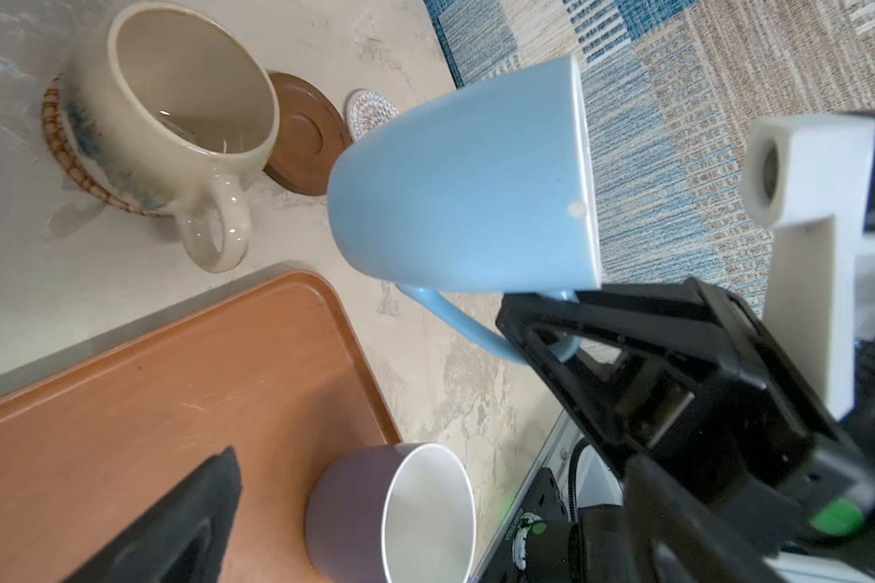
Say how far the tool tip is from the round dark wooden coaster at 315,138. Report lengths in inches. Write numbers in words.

Thirteen inches

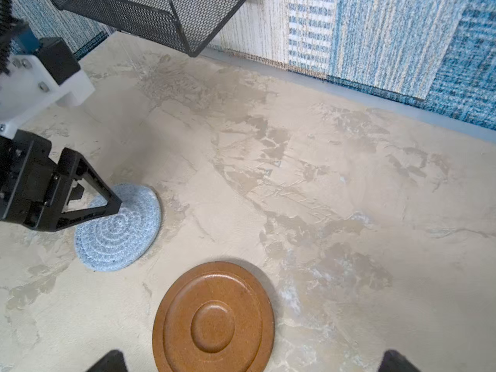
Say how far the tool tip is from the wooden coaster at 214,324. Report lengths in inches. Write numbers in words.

Six inches

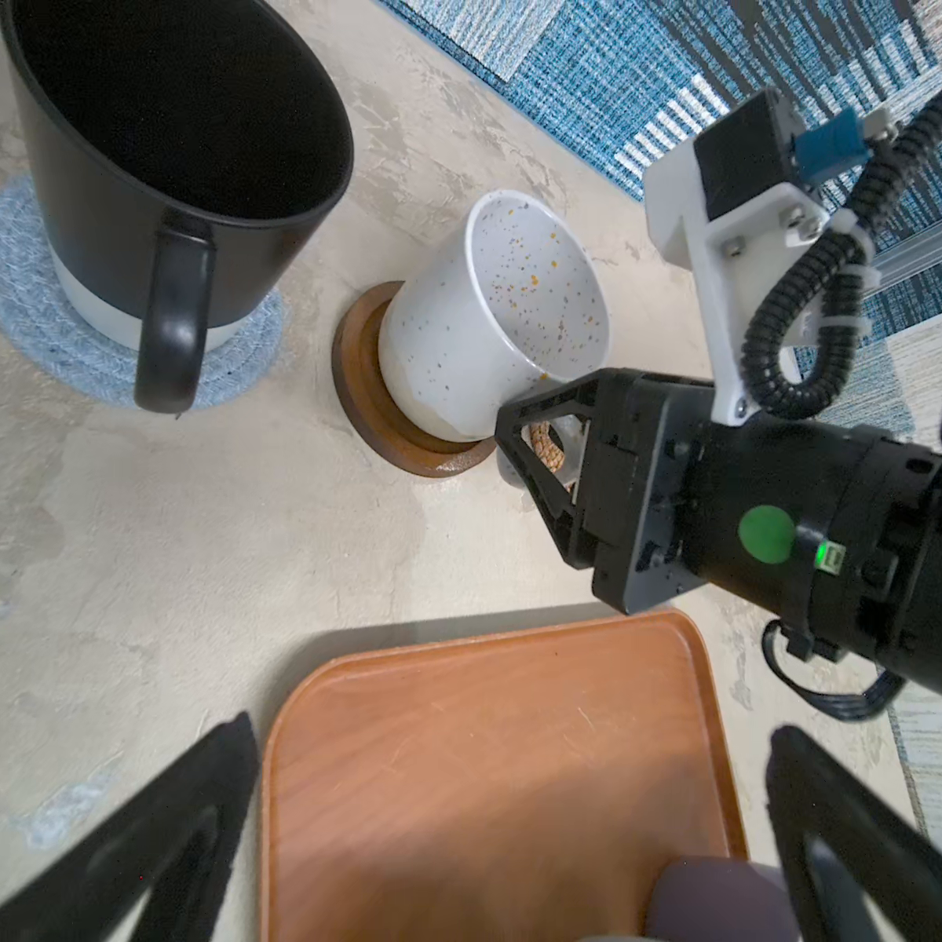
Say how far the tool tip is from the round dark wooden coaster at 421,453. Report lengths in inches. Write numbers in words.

Eight inches

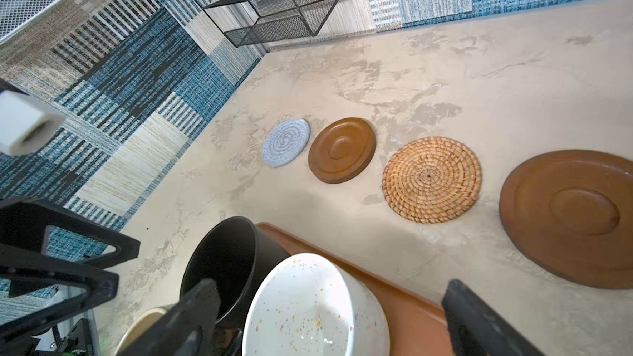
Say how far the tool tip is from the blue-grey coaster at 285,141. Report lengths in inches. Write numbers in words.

Fifteen inches

